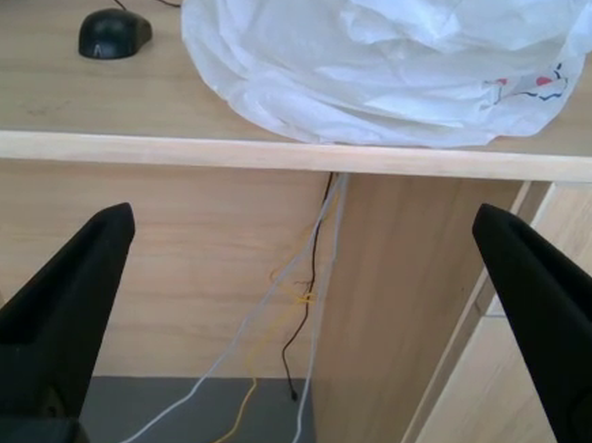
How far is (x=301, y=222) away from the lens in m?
0.81

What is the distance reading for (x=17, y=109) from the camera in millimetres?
282

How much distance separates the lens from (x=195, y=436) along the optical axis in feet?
3.15

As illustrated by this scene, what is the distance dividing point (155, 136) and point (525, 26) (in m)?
0.20

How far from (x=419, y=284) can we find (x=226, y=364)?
0.71 metres

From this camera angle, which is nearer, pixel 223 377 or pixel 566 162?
pixel 566 162

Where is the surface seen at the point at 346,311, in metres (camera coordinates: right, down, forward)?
(0.084, 0.157, 0.760)

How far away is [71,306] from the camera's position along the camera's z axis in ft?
0.28

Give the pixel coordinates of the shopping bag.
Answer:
(411, 50)

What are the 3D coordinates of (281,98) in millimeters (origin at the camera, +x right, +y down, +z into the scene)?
(-10, -73, 264)

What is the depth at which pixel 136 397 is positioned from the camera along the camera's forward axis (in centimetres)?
100.4

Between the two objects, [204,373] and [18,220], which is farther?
[204,373]

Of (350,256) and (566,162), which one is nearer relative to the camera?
(566,162)

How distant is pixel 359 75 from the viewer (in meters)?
0.24

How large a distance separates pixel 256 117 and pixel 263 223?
548 mm

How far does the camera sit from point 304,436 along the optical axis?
0.98 metres

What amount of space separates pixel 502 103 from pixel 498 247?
19.3 centimetres

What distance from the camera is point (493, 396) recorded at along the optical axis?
44.1 centimetres
